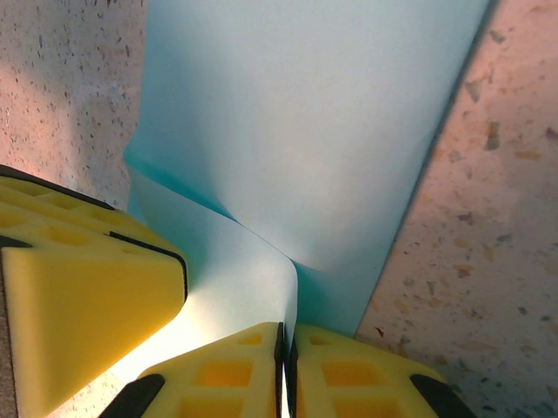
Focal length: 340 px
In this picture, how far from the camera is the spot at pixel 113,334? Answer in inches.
3 inches.

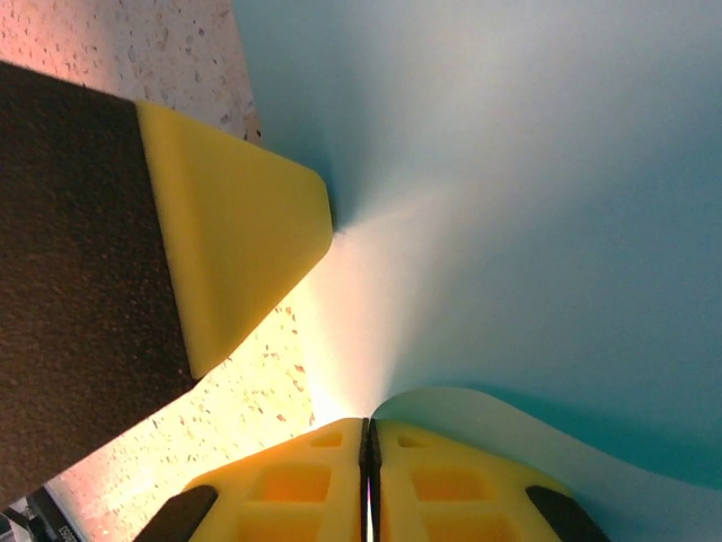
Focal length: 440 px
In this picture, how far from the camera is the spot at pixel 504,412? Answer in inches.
3 inches.

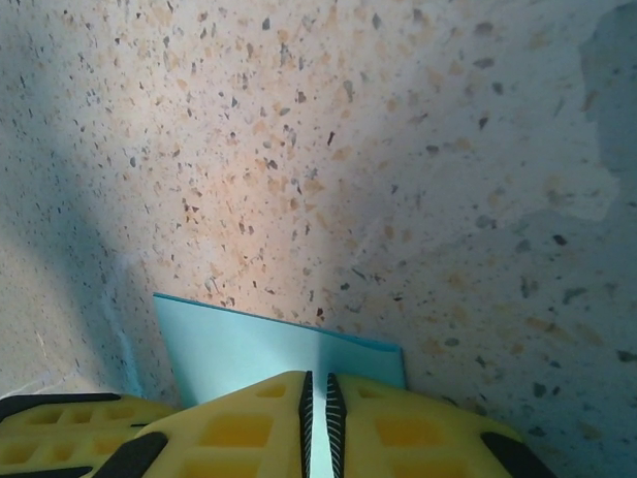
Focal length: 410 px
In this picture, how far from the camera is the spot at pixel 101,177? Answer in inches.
5 inches.

